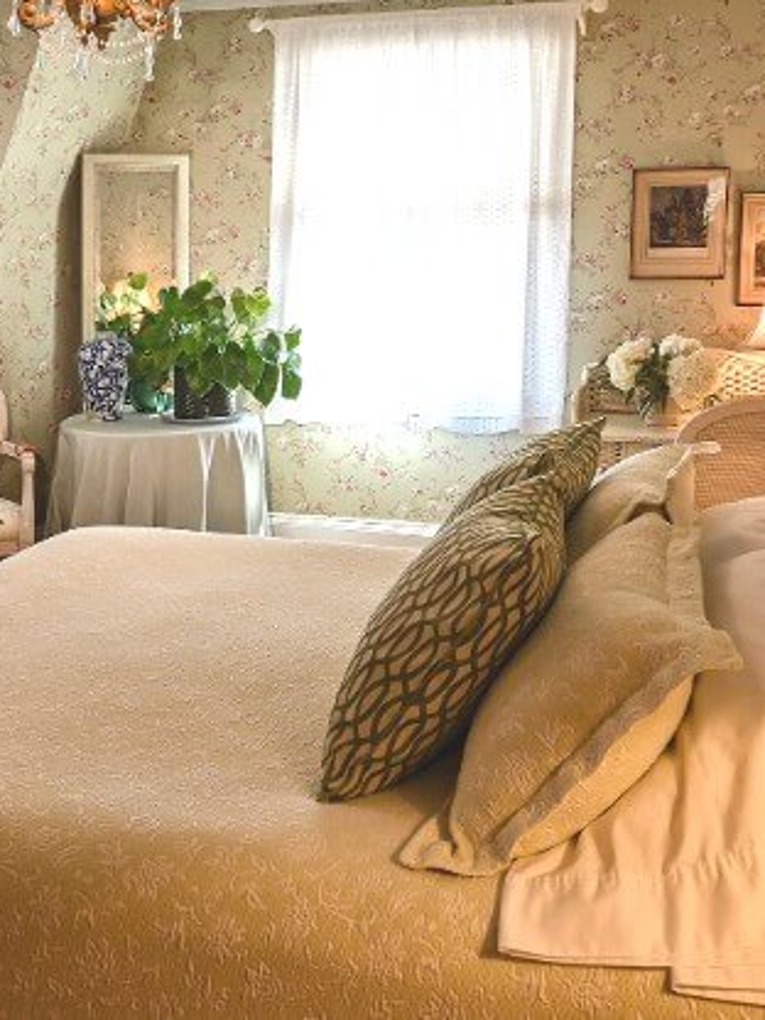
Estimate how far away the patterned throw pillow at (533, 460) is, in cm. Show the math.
Edge pixels: (448, 515), (598, 468)
Real span: about 28.1 cm
Span in pixels = sqrt((598 - 448)^2 + (515 - 468)^2) = 157 px
Focal length: about 1330 px
Depth = focal length * real span / span in pixels = 1330 * 28.1 / 157 = 238.0 cm
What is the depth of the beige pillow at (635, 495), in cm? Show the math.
Edge pixels: (569, 558), (688, 447)
Real span: about 28.6 cm
Span in pixels = sqrt((688 - 569)^2 + (558 - 447)^2) = 163 px
Depth = focal length * real span / span in pixels = 1330 * 28.6 / 163 = 233.4 cm
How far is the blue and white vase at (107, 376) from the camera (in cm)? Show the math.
Edge pixels: (104, 331), (102, 420)
Real span: about 33.6 cm
Span in pixels = sqrt((104 - 102)^2 + (420 - 331)^2) = 89 px
Depth = focal length * real span / span in pixels = 1330 * 33.6 / 89 = 502.1 cm
